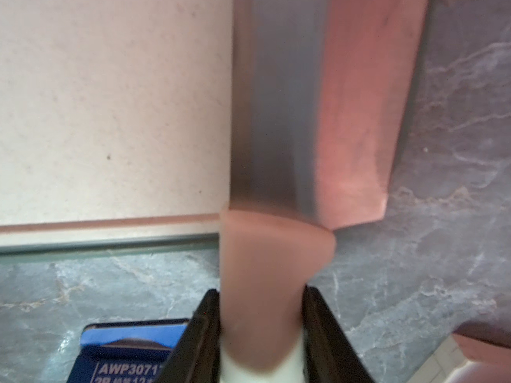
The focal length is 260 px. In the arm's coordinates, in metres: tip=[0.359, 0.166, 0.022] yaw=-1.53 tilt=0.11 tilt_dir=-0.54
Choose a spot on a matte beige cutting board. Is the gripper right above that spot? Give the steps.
Matte beige cutting board: at (52, 68)
Going straight down, the gripper lands at: (260, 305)
Gap right in the picture ≈ -0.053 m
Gap up in the picture ≈ 0.076 m
Picture right, in the arm's axes = (cos(yaw), sin(yaw)) = (cos(-1.53), sin(-1.53)) = (0.041, -0.999)
Picture up, in the arm's axes = (-sin(yaw), cos(yaw)) = (0.999, 0.041)
Move = gap right × picture right + gap up × picture up = -0.053 × (0.041, -0.999) + 0.076 × (0.999, 0.041) = (0.074, 0.056) m
Goal = tip + move = (0.359, 0.166) + (0.074, 0.056) = (0.433, 0.222) m
Distance to move = √(0.074² + 0.056²) = 0.093 m
Lined up (within 0.02 m)? 0.093 ≥ 0.02, so no
